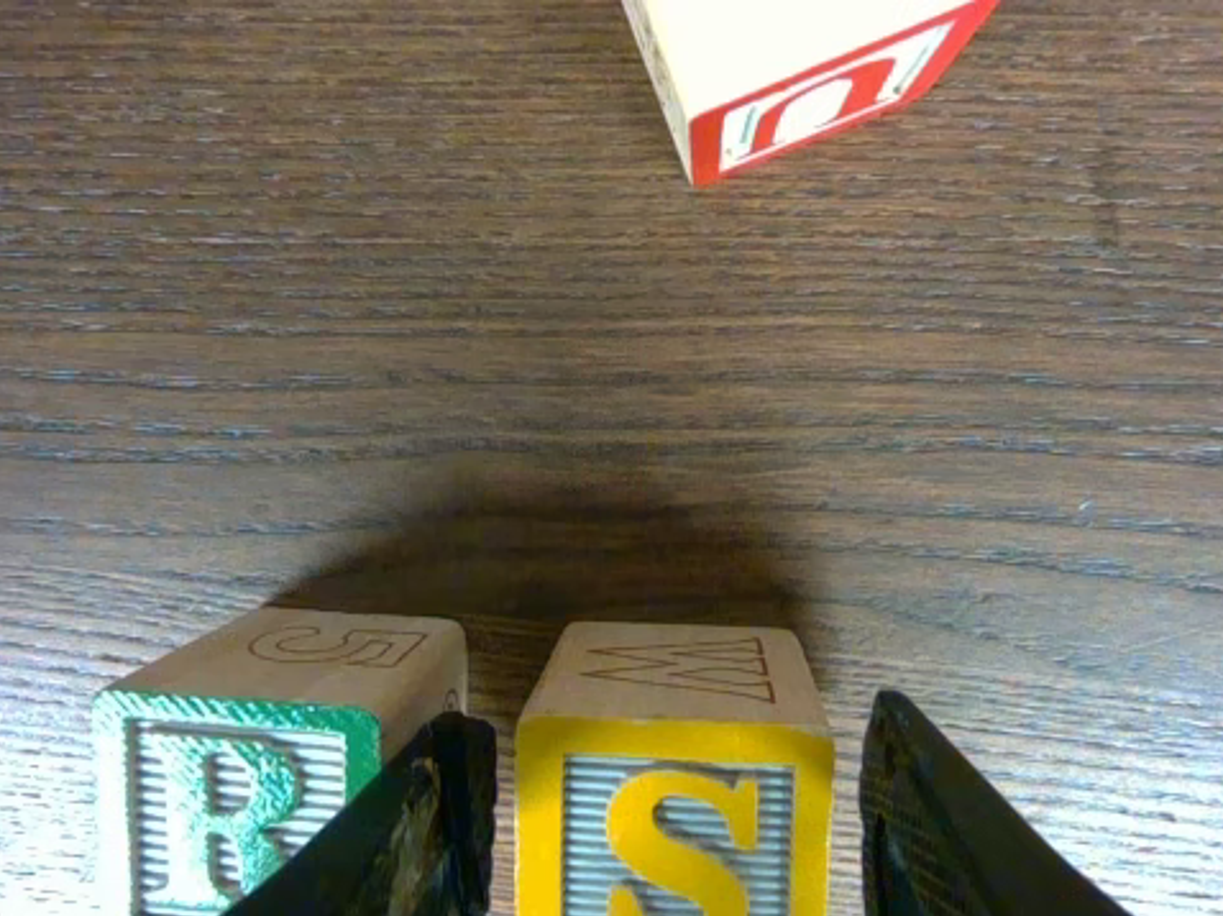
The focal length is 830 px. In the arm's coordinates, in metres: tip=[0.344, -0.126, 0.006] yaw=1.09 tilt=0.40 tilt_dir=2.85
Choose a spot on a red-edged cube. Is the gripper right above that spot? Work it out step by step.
Red-edged cube: at (814, 75)
Spot straight below the gripper: (642, 756)
Error right in the picture ≈ 0.016 m
Error up in the picture ≈ 0.071 m
Picture right, in the arm's axes = (cos(yaw), sin(yaw)) = (cos(1.09), sin(1.09)) = (0.462, 0.887)
Picture up, in the arm's axes = (-sin(yaw), cos(yaw)) = (-0.887, 0.462)
Move = error right × picture right + error up × picture up = 0.016 × (0.462, 0.887) + 0.071 × (-0.887, 0.462) = (-0.056, 0.047) m
Target = tip + move = (0.344, -0.126) + (-0.056, 0.047) = (0.288, -0.079) m
Length of the move = √((-0.056)² + 0.047²) = 0.073 m
Lined up (within 0.02 m)? 0.073 ≥ 0.02, so no
